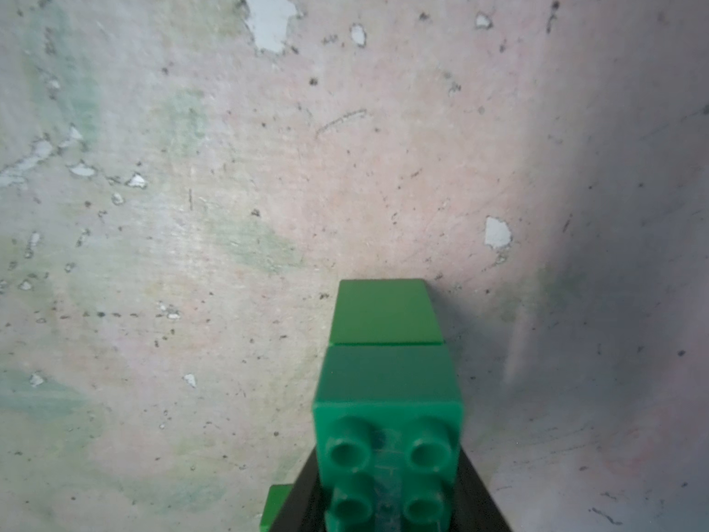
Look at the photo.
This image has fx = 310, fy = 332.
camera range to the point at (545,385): 5.3 inches.
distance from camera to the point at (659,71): 3.5 inches.
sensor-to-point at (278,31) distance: 3.6 inches.
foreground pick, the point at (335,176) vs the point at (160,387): The point at (335,176).
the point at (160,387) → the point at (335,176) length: 4.5 inches.
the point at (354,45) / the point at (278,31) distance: 0.9 inches.
